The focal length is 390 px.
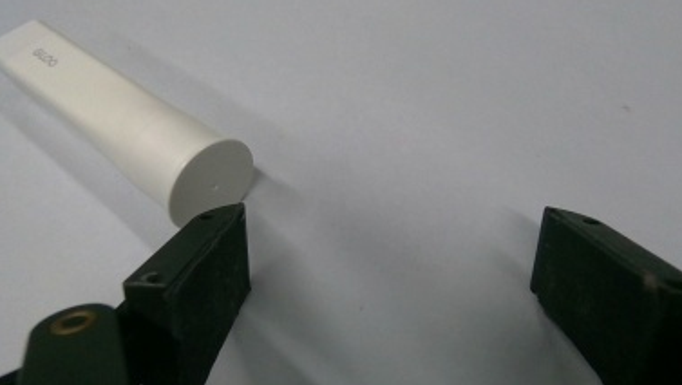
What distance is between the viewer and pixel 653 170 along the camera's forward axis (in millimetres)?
117

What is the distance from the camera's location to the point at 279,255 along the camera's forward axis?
10.6 centimetres

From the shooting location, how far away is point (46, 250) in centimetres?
10.8

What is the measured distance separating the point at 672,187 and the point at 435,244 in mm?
76

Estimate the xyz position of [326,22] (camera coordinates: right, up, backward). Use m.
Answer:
(-0.006, 0.067, -0.155)

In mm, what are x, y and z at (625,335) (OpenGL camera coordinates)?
(47, -24, -63)

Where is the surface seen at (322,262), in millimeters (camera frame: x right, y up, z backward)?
(-5, -19, -105)

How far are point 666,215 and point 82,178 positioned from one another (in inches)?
6.79

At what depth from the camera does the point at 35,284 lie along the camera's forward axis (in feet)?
0.340

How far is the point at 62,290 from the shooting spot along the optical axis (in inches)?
4.04

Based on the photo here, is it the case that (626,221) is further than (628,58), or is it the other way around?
(628,58)

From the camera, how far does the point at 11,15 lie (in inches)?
6.34

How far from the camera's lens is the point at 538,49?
14.5 cm

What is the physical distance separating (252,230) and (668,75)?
6.07 inches

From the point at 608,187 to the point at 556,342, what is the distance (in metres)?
0.052

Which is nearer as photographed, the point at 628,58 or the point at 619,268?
the point at 619,268

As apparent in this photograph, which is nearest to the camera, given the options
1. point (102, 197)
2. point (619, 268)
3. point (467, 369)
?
point (619, 268)

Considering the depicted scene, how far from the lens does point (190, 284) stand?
63 mm

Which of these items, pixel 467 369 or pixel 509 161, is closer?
pixel 467 369

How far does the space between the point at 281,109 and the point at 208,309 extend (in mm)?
80

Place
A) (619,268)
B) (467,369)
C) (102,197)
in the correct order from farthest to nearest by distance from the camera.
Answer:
(102,197), (467,369), (619,268)

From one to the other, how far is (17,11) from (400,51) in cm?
15.5

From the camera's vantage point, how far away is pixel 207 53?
0.147 m
